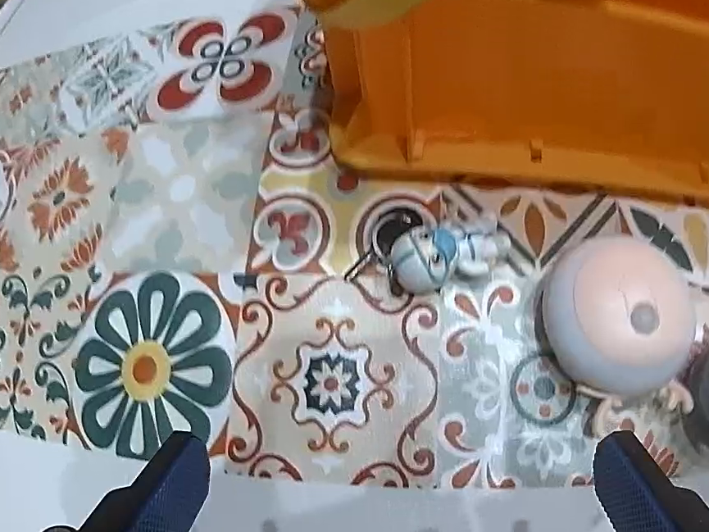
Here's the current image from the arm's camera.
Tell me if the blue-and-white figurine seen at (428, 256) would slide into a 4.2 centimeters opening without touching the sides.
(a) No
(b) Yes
b

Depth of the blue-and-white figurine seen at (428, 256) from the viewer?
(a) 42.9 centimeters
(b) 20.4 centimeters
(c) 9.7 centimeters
b

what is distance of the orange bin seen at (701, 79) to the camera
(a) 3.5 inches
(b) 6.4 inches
b

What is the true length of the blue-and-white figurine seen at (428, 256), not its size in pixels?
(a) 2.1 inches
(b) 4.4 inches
a

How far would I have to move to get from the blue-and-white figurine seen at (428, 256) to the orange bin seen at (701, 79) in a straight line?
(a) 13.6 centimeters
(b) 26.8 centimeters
a

